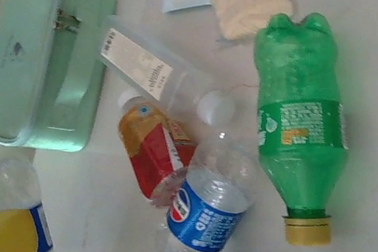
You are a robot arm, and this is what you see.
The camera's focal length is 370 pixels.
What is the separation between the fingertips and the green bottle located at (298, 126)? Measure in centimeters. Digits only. 15.2
